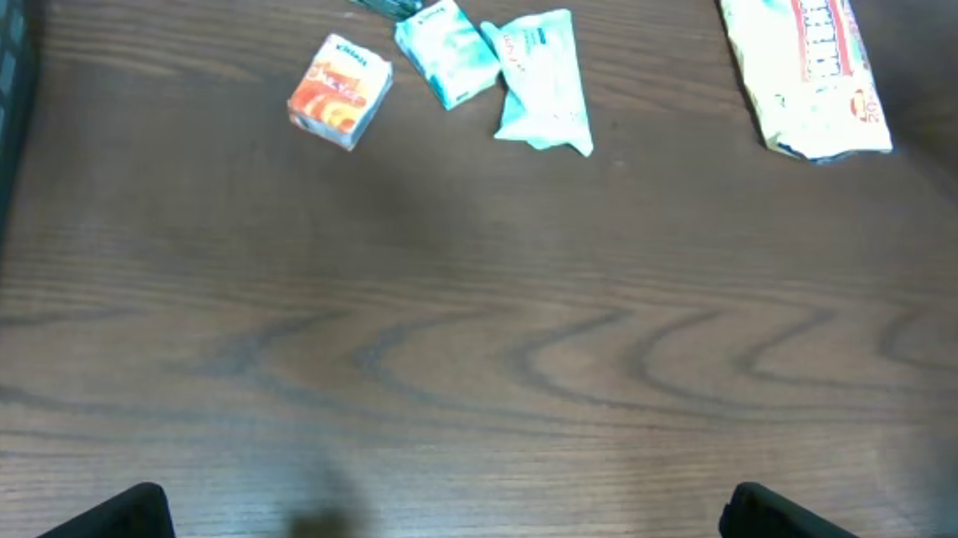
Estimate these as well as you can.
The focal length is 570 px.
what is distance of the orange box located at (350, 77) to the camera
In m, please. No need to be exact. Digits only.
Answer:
0.42
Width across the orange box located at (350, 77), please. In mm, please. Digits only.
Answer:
56
